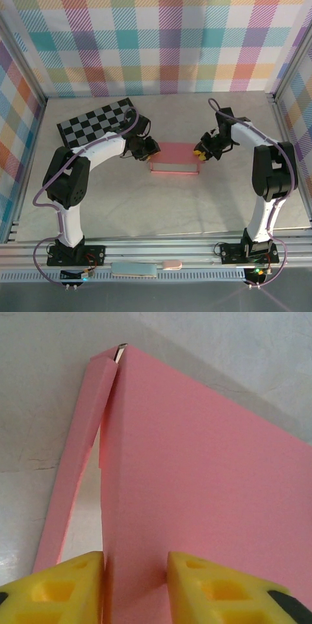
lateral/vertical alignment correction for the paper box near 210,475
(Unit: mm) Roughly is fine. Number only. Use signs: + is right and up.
+34, +18
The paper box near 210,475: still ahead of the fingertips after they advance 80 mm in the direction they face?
No.
